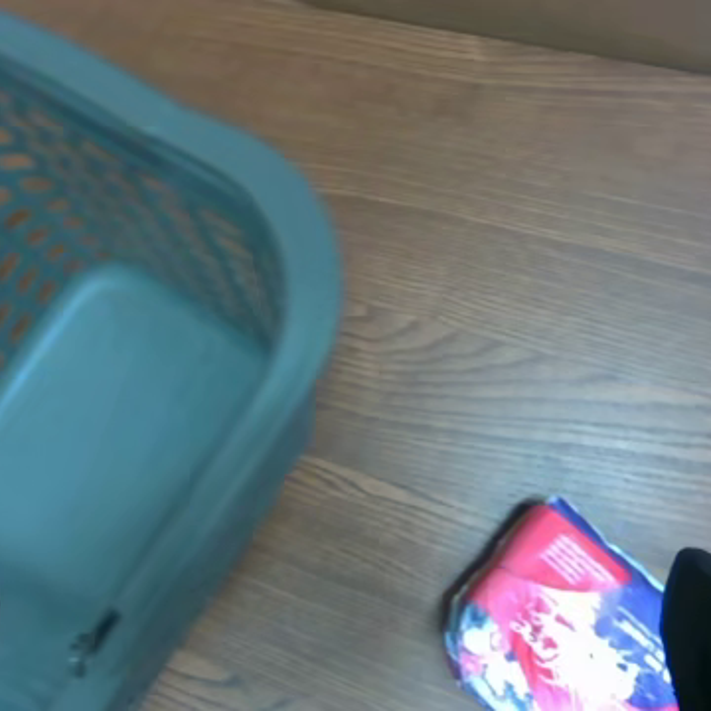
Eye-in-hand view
The horizontal offset in the image from the tool tip to the grey basket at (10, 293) is 223 mm to the left.
The forward offset of the grey basket from the gripper's fingertips along the tool axis is 365 mm.
